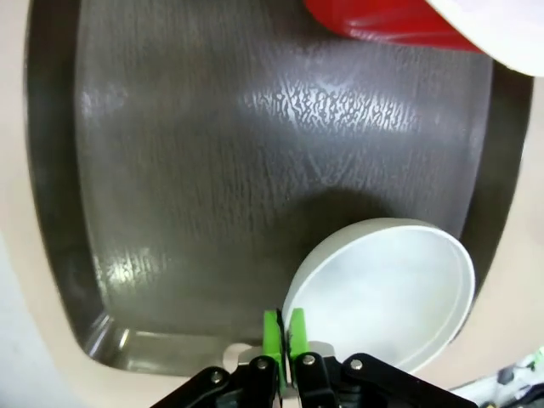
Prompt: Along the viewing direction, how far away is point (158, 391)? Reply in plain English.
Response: Around 22.3 cm.

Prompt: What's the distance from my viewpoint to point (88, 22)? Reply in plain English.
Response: Roughly 11.3 cm from the viewpoint.

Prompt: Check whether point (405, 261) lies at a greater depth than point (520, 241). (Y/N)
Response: N

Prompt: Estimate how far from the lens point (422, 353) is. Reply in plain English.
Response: Around 15.9 cm.

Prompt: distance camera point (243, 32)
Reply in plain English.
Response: Close to 12.7 cm.

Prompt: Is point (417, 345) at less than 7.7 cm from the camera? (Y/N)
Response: N

